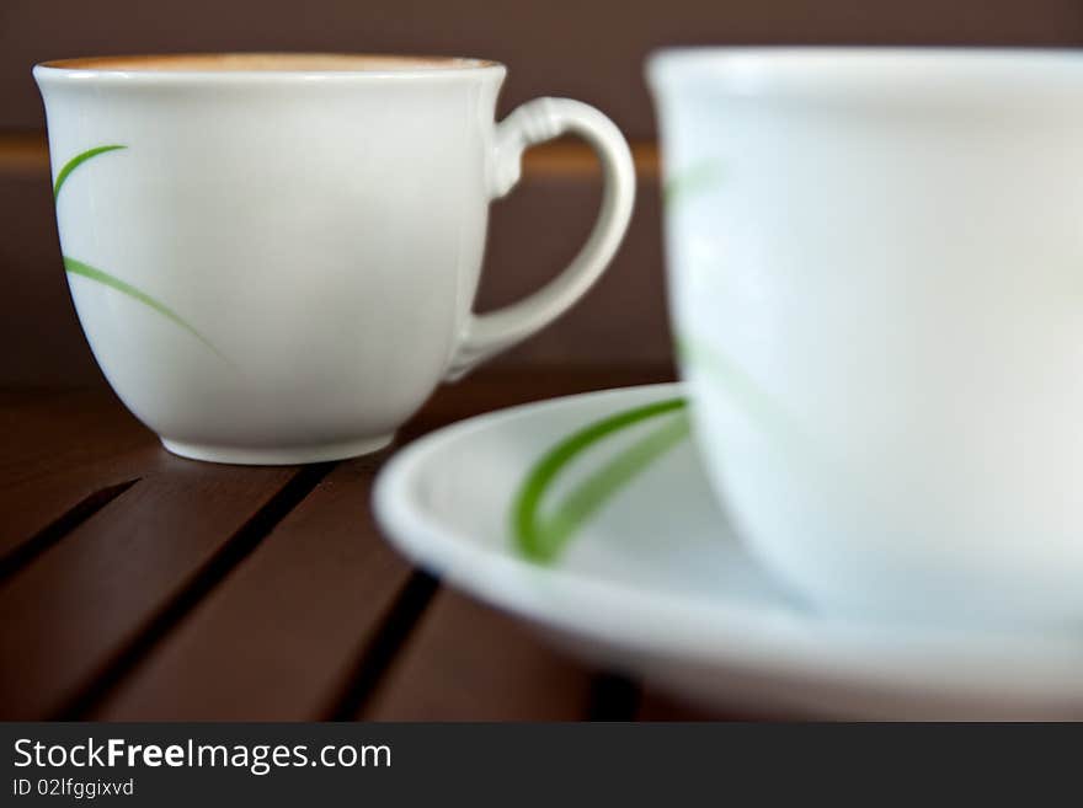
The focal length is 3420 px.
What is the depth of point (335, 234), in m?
0.62
